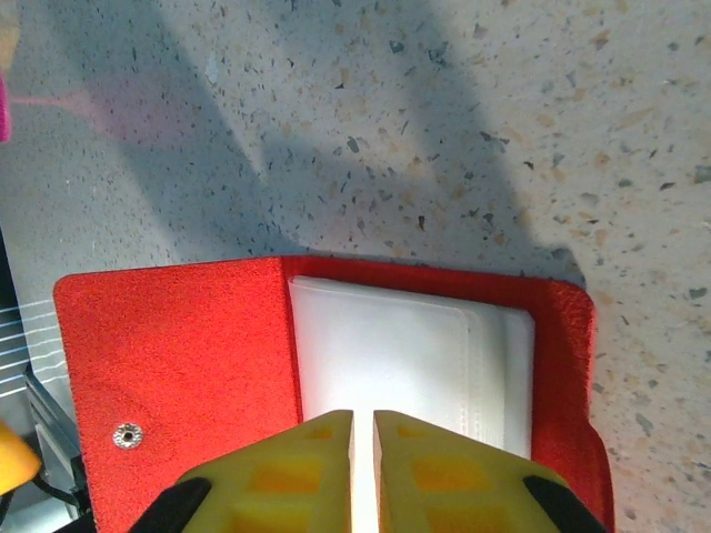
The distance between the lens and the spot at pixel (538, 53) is 8.3 cm.
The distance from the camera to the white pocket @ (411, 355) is 11.0 cm.
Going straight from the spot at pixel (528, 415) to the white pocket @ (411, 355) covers 3.0 cm.
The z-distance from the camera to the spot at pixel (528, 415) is 9.6 cm.
